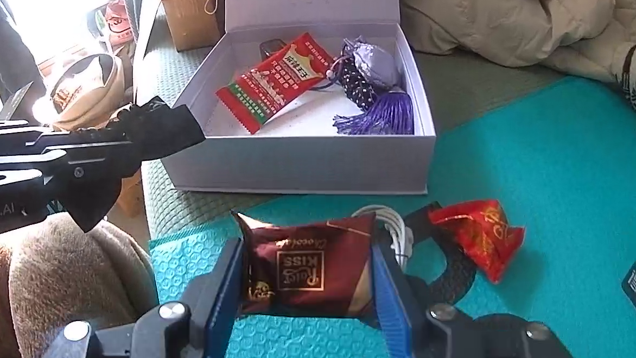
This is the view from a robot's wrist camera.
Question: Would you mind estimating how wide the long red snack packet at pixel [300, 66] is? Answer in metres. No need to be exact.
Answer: 0.05 meters

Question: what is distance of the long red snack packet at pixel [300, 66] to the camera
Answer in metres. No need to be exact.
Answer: 0.36 meters

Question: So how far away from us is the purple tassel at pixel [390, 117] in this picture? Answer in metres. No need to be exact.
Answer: 0.30 meters

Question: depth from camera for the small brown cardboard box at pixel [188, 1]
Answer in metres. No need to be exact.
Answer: 0.45 meters

